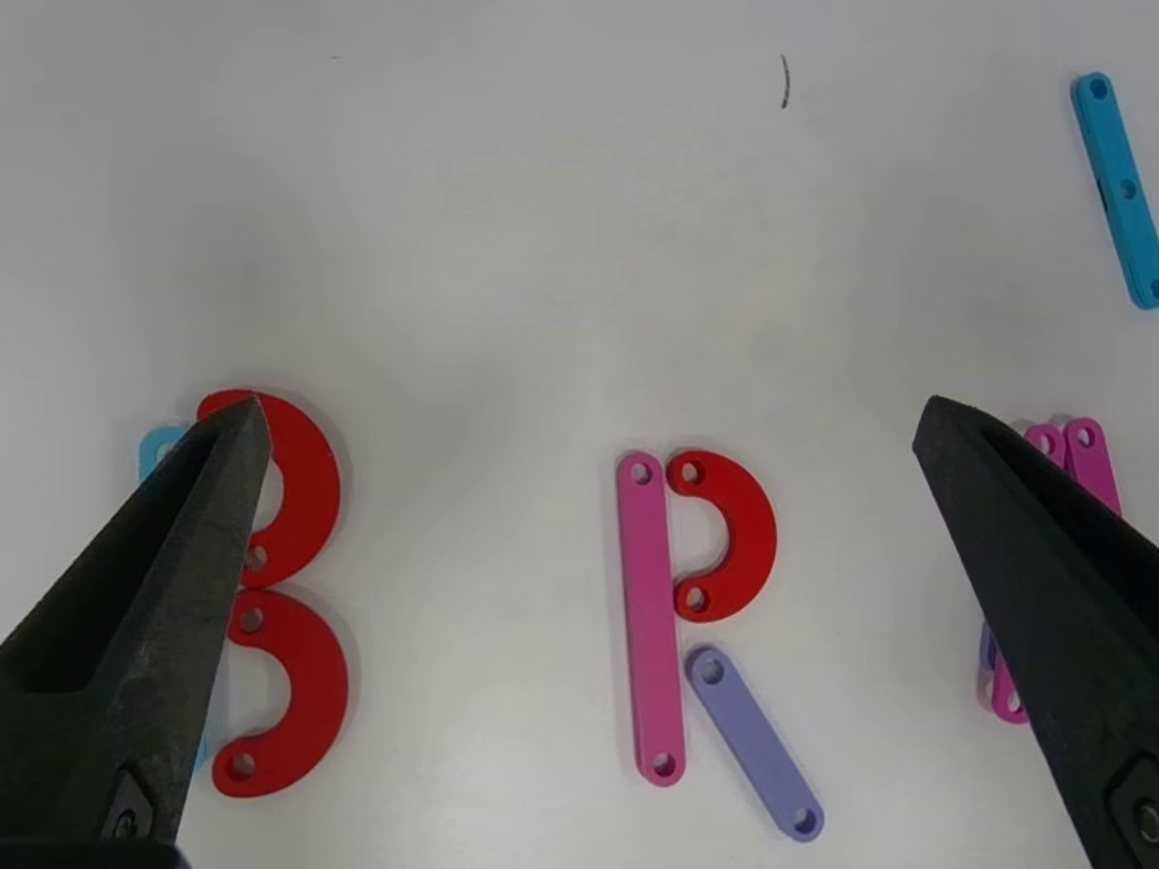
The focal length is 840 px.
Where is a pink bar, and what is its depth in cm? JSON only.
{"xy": [643, 520], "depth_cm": 33.3}
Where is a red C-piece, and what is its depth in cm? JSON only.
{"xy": [718, 592], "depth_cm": 33.7}
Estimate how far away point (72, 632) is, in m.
0.081
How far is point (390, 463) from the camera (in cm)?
32.2
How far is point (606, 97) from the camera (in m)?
0.358
